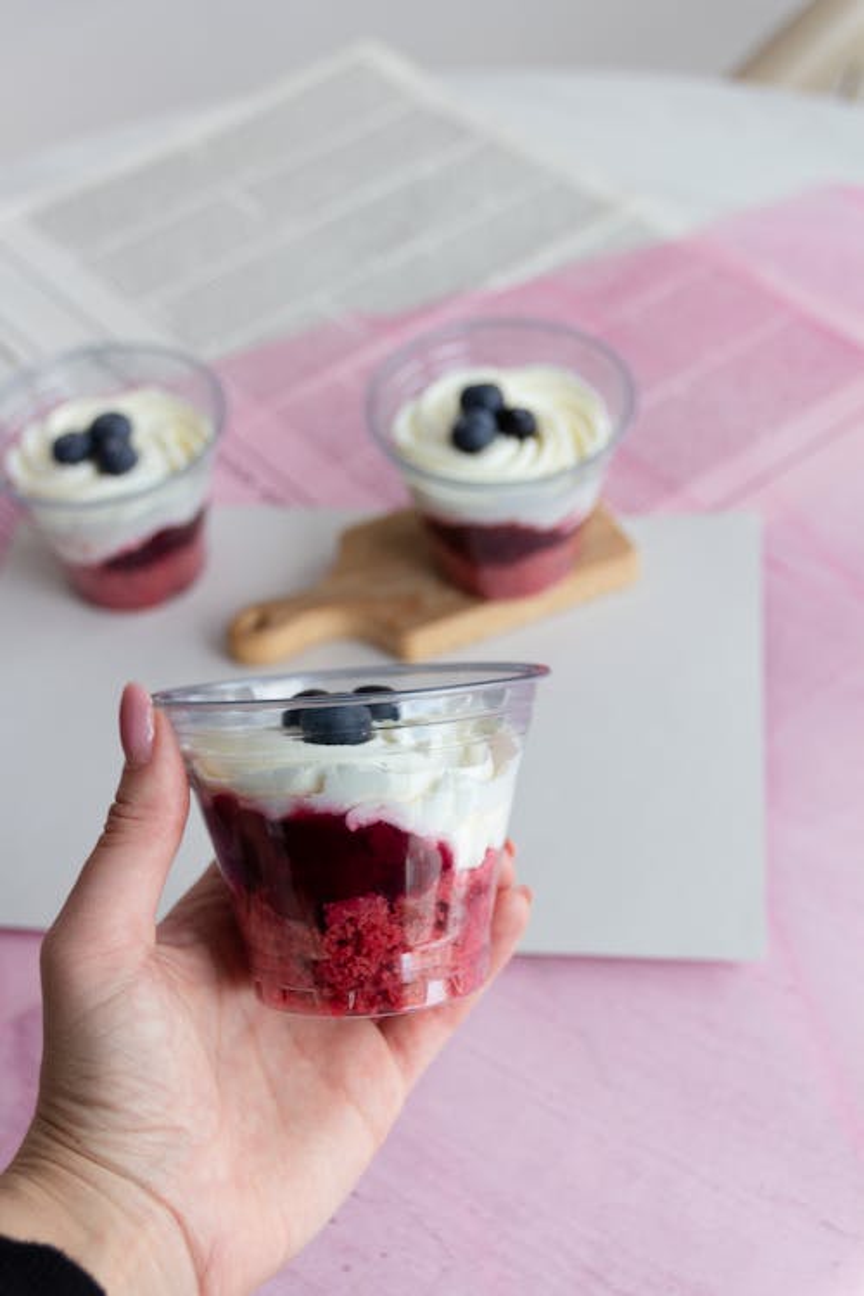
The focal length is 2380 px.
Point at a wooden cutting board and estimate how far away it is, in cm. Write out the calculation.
Location: (415, 595)
Opposite edges: (228, 626), (636, 560)
Apparent size = sqrt((636 - 228)**2 + (626 - 560)**2) = 413 px
Physical size ~ 13.9 cm
Distance = focal length * physical size / apparent size = 2380 * 13.9 / 413 = 80.1 cm
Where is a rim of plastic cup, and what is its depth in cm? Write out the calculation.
Location: (374, 673)
Opposite edges: (152, 700), (546, 669)
Apparent size = sqrt((546 - 152)**2 + (700 - 669)**2) = 395 px
Physical size ~ 9.4 cm
Distance = focal length * physical size / apparent size = 2380 * 9.4 / 395 = 56.6 cm
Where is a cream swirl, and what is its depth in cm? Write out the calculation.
Location: (375, 776)
Opposite edges: (185, 756), (510, 790)
Apparent size = sqrt((510 - 185)**2 + (790 - 756)**2) = 327 px
Physical size ~ 7.7 cm
Distance = focal length * physical size / apparent size = 2380 * 7.7 / 327 = 56.0 cm
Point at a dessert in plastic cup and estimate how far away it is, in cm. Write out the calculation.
Location: (358, 825)
Opposite edges: (351, 673), (372, 1015)
Apparent size = sqrt((372 - 351)**2 + (1015 - 673)**2) = 343 px
Physical size ~ 8.2 cm
Distance = focal length * physical size / apparent size = 2380 * 8.2 / 343 = 56.9 cm
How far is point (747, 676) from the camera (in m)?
0.77
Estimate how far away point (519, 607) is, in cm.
79.5
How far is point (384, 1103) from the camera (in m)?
0.62
